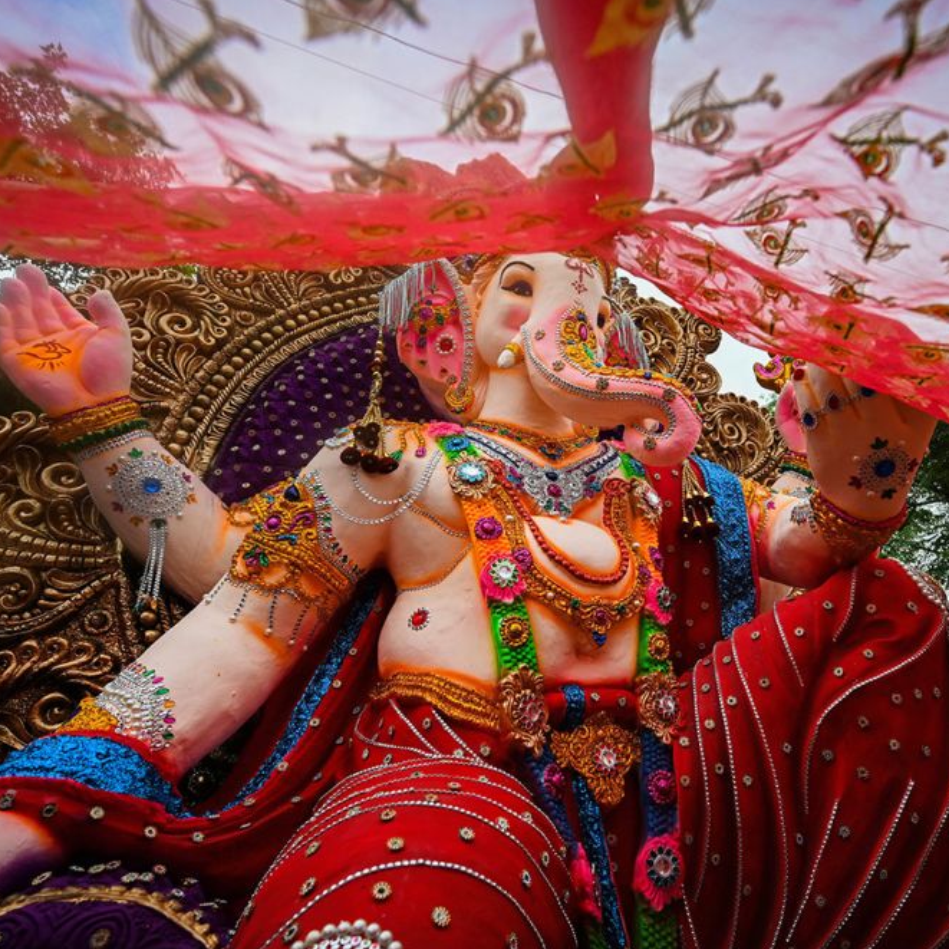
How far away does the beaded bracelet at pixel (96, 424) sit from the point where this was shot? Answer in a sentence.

I'd estimate 2.28 meters.

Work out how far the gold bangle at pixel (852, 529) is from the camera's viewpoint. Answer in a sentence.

It's about 2.18 meters away.

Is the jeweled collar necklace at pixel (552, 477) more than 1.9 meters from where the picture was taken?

yep

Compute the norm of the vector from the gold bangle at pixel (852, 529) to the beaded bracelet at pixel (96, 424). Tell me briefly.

Somewhere around 1.85 meters.

